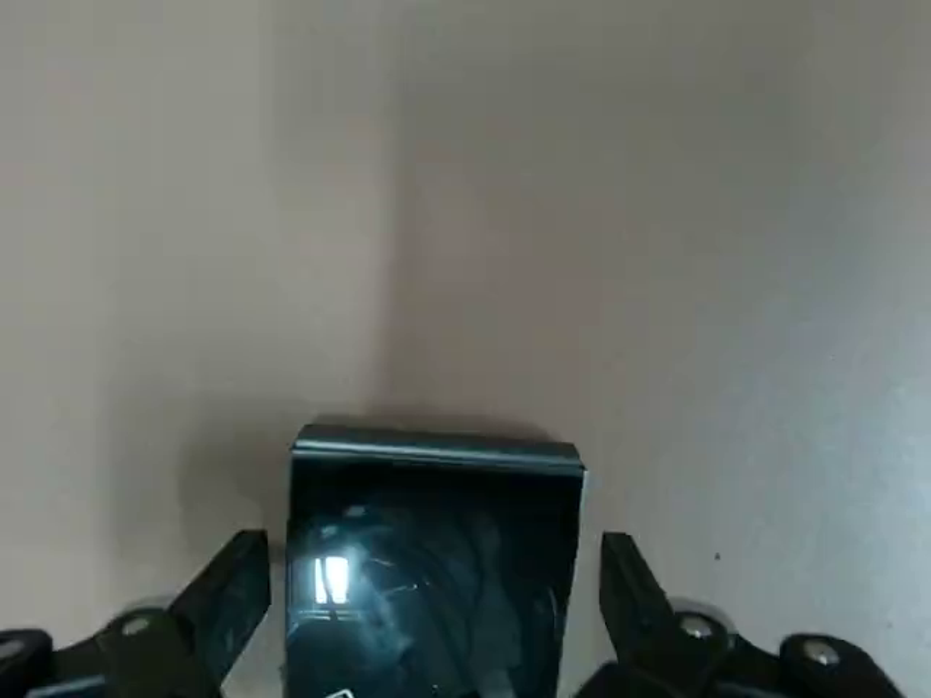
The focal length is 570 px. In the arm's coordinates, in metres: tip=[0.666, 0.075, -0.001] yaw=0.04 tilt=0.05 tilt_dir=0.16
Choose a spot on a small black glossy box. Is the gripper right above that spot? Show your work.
Small black glossy box: at (425, 560)
Spot straight below the gripper: (438, 540)
Gap right in the picture ≈ -0.002 m
Gap up in the picture ≈ 0.005 m, ignoring height (the point only appears below the landing spot because of the viewpoint)
Picture right, in the arm's axes = (cos(yaw), sin(yaw)) = (cos(0.04), sin(0.04)) = (0.999, 0.040)
Picture up, in the arm's axes = (-sin(yaw), cos(yaw)) = (-0.040, 0.999)
Move = gap right × picture right + gap up × picture up = -0.002 × (0.999, 0.040) + 0.005 × (-0.040, 0.999) = (-0.002, 0.005) m
New position = tip + move = (0.666, 0.075) + (-0.002, 0.005) = (0.664, 0.080) m
Distance to move = √((-0.002)² + 0.005²) = 0.005 m
Lined up (within 0.02 m)? 0.005 < 0.02, so yes
